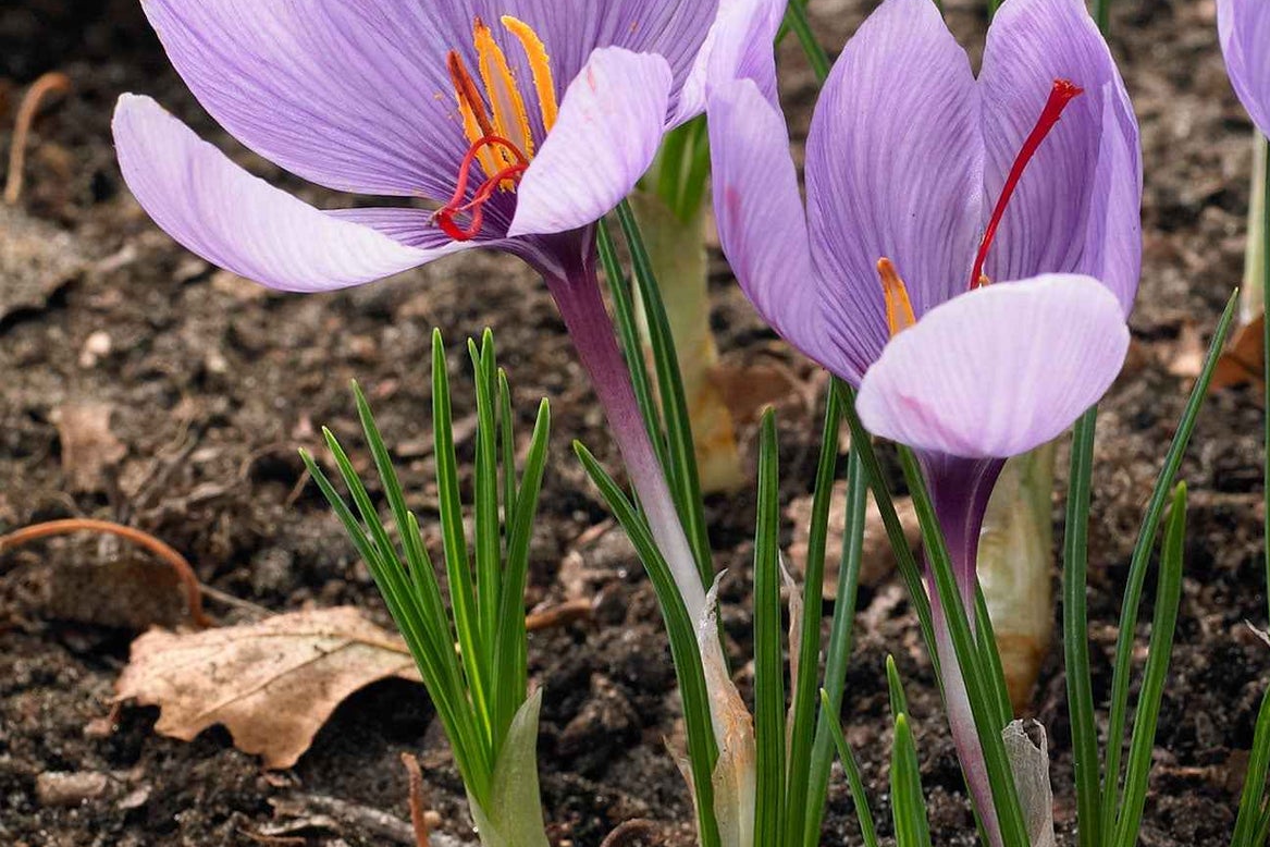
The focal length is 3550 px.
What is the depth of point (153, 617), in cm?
43.8
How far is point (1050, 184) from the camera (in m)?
0.319
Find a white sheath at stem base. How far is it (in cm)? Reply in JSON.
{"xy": [518, 815], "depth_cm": 36.5}
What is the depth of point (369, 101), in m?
0.338
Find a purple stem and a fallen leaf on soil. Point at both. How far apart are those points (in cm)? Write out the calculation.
Purple stem: at (624, 408), depth: about 33.4 cm
Fallen leaf on soil: at (261, 678), depth: about 41.6 cm
Gap across the image: about 6.3 cm
Depth gap = 41.6 - 33.4 = 8.2 cm
Distance = sqrt(gap across the image^2 + depth gap^2) = sqrt(6.3^2 + 8.2^2) = 10.3 cm
